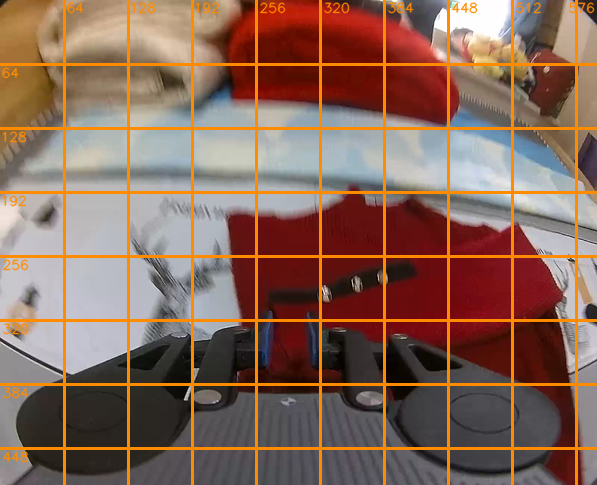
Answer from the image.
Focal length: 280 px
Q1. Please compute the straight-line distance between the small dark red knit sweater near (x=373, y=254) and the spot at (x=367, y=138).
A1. 12.1 inches

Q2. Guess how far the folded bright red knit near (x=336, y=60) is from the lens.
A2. 19.1 inches

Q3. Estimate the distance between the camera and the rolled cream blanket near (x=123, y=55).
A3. 17.2 inches

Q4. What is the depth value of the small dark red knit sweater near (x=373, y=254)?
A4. 12.9 inches

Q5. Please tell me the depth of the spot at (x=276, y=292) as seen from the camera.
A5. 10.7 inches

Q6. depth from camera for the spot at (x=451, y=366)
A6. 2.9 inches

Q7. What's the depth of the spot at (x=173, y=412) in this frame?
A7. 2.0 inches

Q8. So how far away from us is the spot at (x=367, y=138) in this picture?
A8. 20.4 inches

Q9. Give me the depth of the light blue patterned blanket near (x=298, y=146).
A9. 18.8 inches

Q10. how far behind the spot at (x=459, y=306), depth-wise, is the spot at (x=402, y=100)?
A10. 10.6 inches

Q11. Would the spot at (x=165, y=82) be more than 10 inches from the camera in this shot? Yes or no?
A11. yes

